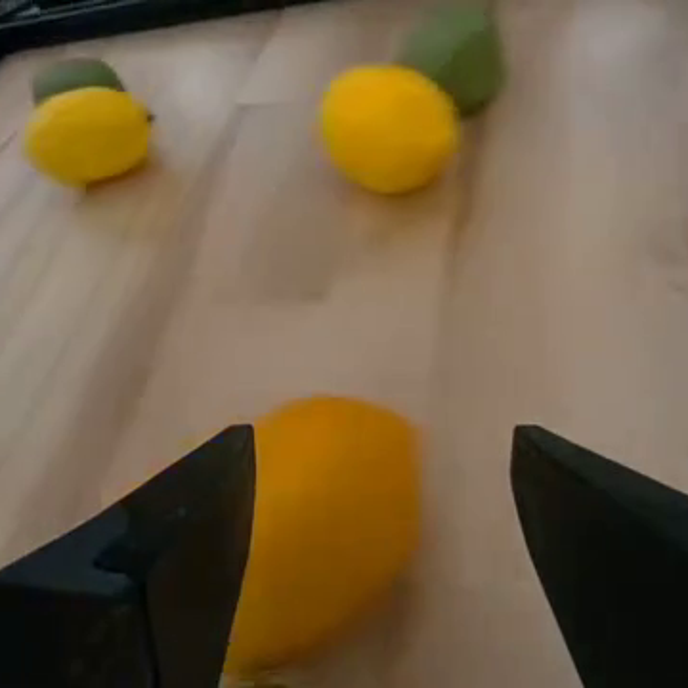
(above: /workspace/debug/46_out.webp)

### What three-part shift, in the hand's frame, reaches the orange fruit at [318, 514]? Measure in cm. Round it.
left 1; down 3; forward 3

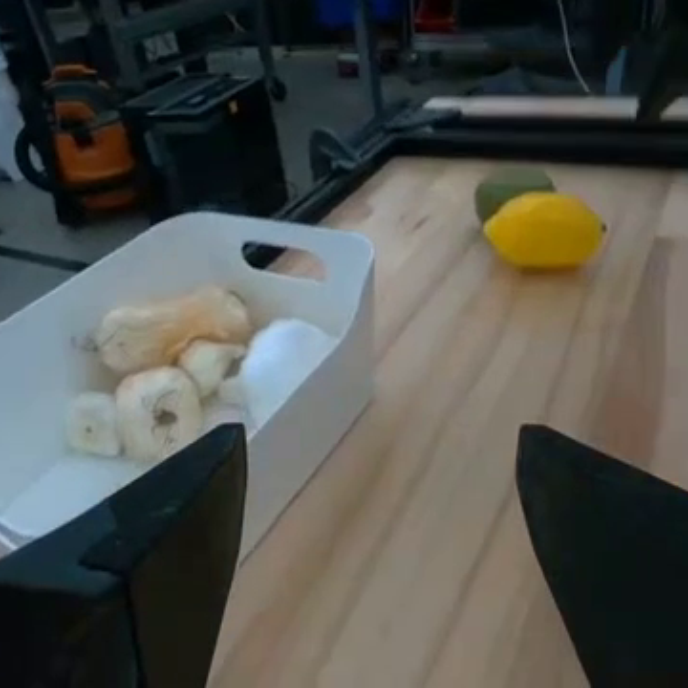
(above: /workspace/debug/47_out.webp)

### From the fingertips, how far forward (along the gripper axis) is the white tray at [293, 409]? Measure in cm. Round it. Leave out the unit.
13

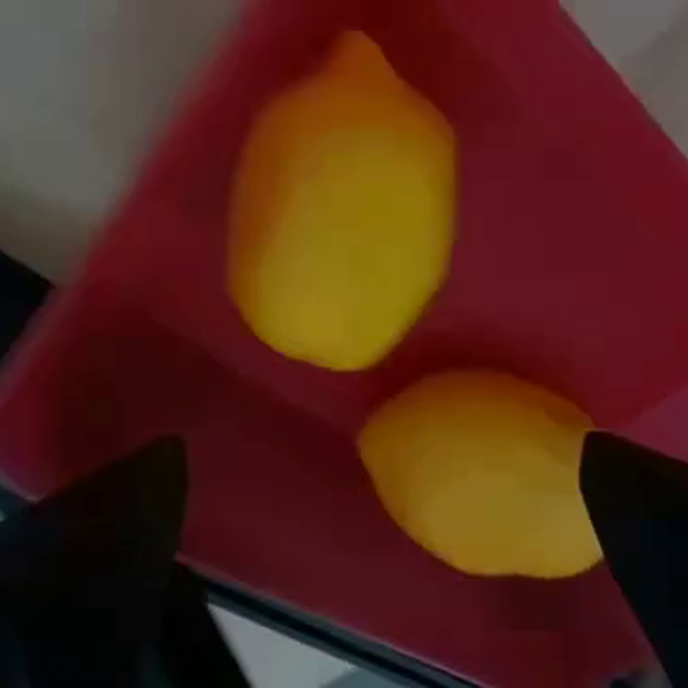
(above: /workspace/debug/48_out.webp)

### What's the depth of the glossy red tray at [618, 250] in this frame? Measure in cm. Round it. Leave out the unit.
17

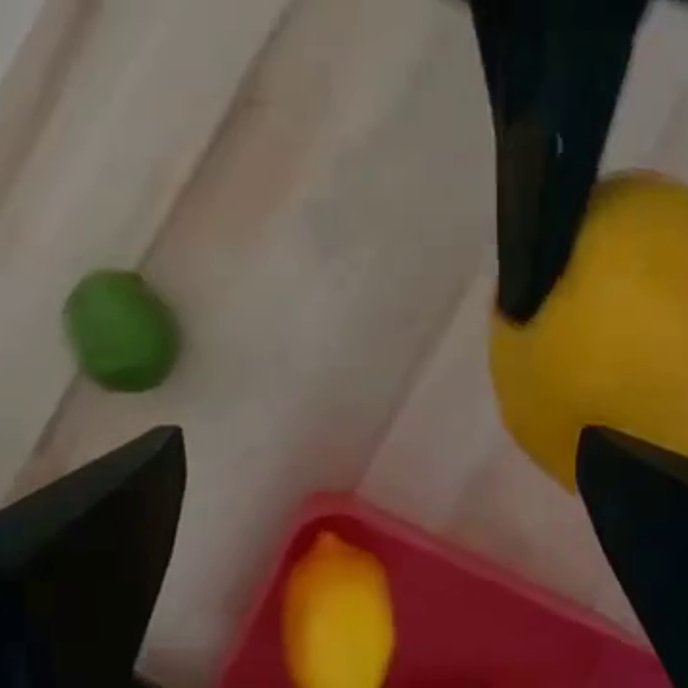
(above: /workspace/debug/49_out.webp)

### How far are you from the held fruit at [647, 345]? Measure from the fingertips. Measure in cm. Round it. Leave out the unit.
5

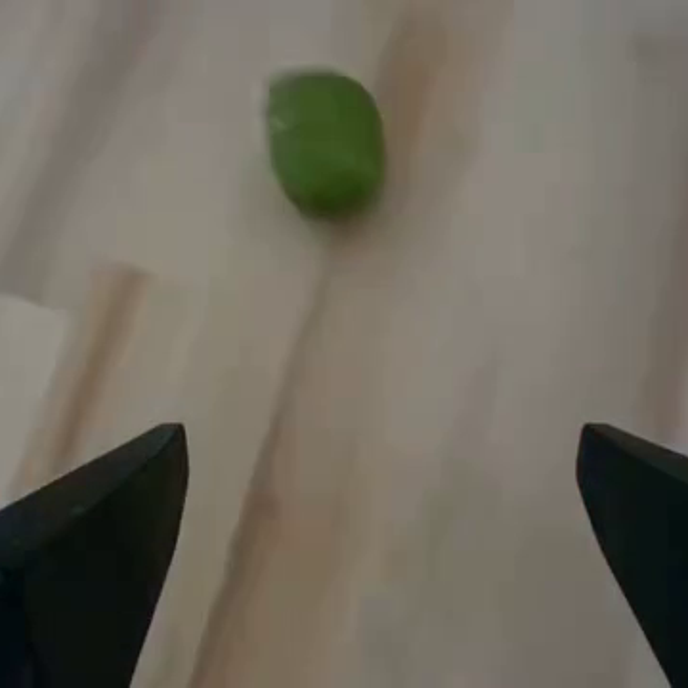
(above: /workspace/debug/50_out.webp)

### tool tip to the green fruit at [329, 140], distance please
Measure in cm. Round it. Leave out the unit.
14

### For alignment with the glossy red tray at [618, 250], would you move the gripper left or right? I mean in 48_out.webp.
right

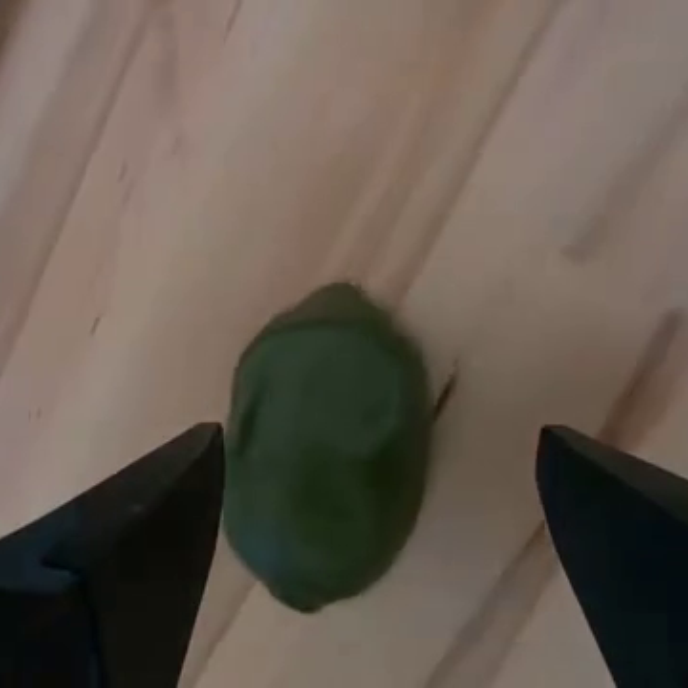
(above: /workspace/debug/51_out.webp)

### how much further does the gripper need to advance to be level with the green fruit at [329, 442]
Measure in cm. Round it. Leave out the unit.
3

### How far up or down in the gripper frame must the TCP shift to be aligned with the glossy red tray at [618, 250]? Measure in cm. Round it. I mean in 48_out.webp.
up 2

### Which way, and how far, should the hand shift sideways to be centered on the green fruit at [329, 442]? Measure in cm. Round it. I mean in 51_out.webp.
left 1

